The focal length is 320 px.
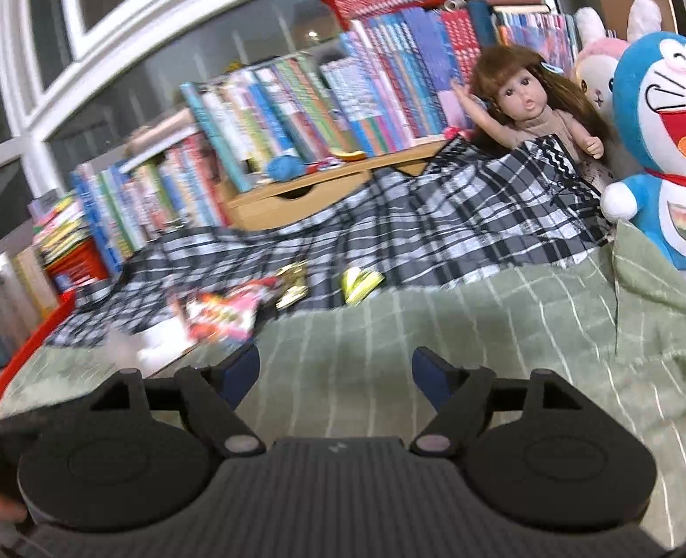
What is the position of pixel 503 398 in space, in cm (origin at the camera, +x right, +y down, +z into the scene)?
(4.4, 3.3, 7.8)

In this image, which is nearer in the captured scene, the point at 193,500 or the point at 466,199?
the point at 193,500

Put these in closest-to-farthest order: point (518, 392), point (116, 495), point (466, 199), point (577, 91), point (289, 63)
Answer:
1. point (116, 495)
2. point (518, 392)
3. point (577, 91)
4. point (466, 199)
5. point (289, 63)

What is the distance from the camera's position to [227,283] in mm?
460

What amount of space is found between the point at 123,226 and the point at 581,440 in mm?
768

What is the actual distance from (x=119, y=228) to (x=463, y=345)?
697 mm

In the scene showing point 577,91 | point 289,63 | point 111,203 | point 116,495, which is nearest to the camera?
point 116,495

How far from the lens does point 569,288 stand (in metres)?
0.238

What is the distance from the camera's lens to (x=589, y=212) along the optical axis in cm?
29.1

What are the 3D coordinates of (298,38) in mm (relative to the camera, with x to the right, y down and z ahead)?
(-103, -564, 617)

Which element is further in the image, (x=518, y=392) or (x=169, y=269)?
(x=169, y=269)

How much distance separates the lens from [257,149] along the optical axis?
547 mm

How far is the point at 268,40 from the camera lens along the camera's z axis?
61.9 cm

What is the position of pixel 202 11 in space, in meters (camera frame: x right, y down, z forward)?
(-0.310, -0.589, 0.493)

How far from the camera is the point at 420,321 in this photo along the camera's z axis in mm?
268

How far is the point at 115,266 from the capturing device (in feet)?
2.016

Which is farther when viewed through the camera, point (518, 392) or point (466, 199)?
point (466, 199)

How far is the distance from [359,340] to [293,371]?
0.062 meters

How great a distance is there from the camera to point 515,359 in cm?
21.0

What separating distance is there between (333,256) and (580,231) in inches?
11.99

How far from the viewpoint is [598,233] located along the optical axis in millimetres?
270

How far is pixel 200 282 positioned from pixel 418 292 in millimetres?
359

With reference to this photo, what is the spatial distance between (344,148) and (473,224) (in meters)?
0.264
